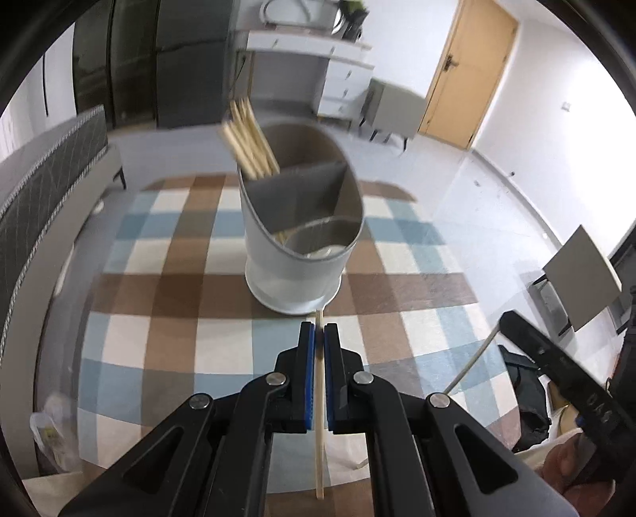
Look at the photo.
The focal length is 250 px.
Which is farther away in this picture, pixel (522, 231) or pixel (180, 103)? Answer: Pixel (522, 231)
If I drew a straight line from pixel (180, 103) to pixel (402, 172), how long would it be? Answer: About 5.1ft
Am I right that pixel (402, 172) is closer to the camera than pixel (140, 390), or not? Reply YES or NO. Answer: NO
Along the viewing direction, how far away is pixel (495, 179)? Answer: About 6.7ft
